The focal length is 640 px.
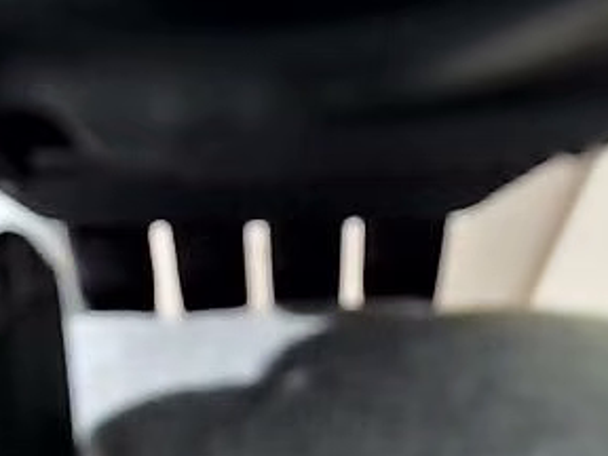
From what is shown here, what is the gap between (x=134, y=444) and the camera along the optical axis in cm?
10.1

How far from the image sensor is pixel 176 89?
0.056 meters

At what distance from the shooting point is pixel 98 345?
114 millimetres

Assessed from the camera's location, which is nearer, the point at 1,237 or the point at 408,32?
the point at 408,32

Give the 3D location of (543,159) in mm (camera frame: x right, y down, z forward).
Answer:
(26, -7, 71)

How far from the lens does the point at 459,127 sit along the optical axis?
6.4 cm

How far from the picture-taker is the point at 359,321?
0.358 ft

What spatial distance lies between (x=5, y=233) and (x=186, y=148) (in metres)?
0.029

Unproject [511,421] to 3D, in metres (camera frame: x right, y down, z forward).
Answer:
(0.031, 0.029, 0.093)

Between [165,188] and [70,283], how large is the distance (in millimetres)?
49

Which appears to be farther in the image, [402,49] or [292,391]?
[292,391]

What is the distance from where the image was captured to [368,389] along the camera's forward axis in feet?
0.331

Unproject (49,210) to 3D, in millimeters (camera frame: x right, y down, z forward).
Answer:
(-32, -2, 82)

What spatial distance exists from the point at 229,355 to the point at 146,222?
3.1 cm

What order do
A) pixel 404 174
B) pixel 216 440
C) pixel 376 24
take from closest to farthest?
pixel 376 24 < pixel 404 174 < pixel 216 440

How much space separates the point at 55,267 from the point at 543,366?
2.89 inches

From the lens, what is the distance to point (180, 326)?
0.375ft

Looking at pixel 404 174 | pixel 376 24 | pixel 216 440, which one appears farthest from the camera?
pixel 216 440

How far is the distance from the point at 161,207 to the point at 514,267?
18.97 inches

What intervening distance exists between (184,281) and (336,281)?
0.029m

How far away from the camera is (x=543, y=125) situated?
65 millimetres

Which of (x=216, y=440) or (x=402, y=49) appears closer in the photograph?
(x=402, y=49)

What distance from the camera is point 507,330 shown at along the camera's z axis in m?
0.105
